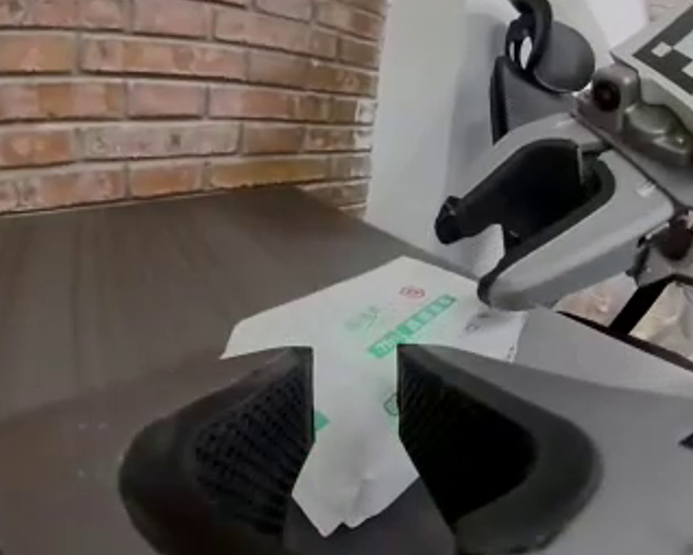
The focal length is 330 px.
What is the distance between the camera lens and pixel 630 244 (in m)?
0.120

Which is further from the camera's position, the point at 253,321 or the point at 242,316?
the point at 242,316

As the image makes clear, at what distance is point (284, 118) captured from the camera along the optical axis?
525mm

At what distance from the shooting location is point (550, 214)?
191mm

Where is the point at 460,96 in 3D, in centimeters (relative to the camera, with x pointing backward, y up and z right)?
(-50.5, 31.5, 20.9)

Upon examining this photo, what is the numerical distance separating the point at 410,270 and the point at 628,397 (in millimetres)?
205

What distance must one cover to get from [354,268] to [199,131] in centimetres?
33.1

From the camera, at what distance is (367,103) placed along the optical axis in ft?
2.044

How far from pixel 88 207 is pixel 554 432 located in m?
0.541

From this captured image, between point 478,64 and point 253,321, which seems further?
point 478,64

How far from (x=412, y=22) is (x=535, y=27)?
247 millimetres

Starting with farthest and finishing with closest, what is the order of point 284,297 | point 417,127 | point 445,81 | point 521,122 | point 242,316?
point 417,127 → point 445,81 → point 521,122 → point 284,297 → point 242,316

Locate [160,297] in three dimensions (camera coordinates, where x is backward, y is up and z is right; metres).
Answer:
(-0.268, -0.023, -0.158)

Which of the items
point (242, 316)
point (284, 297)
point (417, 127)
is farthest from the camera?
point (417, 127)

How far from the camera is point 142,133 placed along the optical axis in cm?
39.8

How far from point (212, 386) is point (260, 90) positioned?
0.527 metres

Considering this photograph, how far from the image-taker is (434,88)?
1.717ft

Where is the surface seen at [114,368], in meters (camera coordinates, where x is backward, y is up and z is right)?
(-0.196, -0.067, -0.148)

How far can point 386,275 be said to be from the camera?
25.2cm

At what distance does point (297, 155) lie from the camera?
580 mm

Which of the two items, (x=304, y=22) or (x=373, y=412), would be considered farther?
(x=304, y=22)

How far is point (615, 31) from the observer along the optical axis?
48.83 inches
